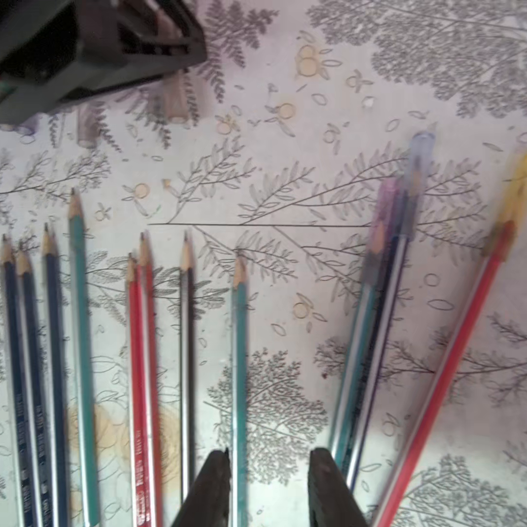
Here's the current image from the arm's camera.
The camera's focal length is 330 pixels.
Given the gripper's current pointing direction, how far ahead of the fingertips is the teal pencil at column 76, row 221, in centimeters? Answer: Close to 11.4 centimeters.
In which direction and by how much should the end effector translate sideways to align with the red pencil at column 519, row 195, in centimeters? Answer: I'd say 11.2 centimeters to the right.
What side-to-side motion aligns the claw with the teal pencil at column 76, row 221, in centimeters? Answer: I'd say 10.7 centimeters to the left.
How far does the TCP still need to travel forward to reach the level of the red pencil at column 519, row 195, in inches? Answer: About 3.4 inches.
